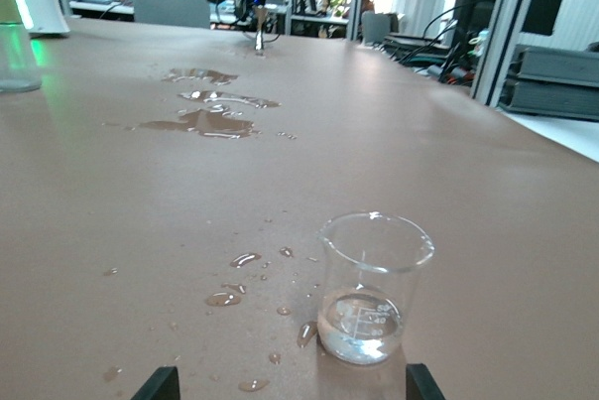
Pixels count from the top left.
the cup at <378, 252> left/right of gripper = right
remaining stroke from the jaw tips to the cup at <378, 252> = 0.034 m
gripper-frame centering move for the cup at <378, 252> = 0.041 m to the right; 0.045 m up
